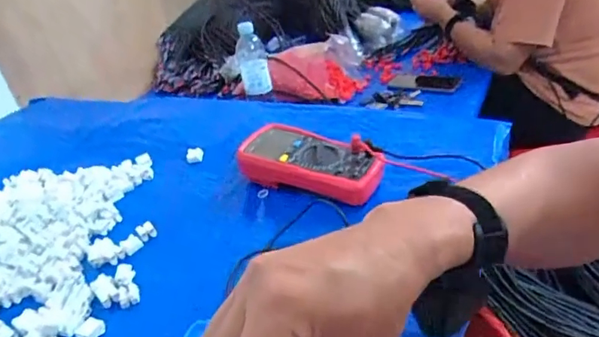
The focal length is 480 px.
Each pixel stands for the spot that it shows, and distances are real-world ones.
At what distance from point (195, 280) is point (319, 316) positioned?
0.995 feet

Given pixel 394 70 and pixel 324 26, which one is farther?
pixel 324 26

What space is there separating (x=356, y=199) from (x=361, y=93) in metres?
0.609

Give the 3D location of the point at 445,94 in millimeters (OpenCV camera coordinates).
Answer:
(336, -169, 1088)

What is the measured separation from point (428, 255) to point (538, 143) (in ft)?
3.742

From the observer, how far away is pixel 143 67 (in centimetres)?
139.3

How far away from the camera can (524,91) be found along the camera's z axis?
3.957 ft

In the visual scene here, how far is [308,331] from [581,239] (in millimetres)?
269

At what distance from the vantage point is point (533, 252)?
389mm

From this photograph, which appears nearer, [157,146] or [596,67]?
[157,146]

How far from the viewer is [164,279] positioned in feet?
1.696

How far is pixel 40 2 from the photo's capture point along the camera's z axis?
1.090 meters

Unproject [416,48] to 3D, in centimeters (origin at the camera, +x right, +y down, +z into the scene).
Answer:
(33.4, -34.2, 135.2)

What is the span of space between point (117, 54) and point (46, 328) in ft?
3.207

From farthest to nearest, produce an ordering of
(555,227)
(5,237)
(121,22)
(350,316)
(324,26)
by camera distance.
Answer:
(324,26)
(121,22)
(5,237)
(555,227)
(350,316)

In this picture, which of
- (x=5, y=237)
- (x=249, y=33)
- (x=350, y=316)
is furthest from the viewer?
(x=249, y=33)

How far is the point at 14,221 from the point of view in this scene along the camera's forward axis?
0.608 m

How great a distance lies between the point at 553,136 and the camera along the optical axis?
1247 mm

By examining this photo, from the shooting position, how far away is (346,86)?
1.122 meters

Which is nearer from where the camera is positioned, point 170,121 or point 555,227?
point 555,227

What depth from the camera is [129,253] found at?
0.559 meters

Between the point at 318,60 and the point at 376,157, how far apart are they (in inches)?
24.66

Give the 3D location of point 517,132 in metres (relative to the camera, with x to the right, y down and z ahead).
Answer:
(0.575, -0.095, 1.243)
